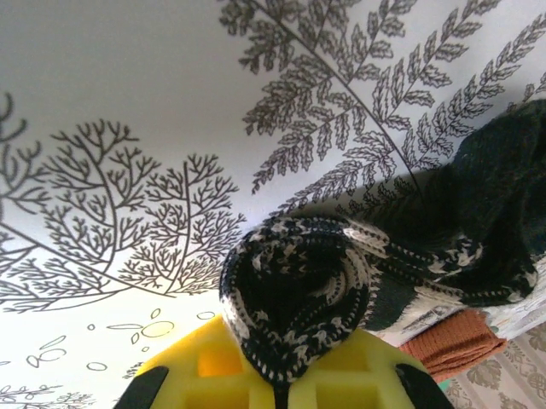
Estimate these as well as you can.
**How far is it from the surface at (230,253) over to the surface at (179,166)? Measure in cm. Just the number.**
2.9

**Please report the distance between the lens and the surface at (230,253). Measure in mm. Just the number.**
80

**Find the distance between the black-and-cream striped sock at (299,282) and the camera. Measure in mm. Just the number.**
86

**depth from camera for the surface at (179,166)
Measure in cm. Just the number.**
5.7

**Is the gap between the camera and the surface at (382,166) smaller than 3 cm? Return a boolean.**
false

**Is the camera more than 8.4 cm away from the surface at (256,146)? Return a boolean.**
false

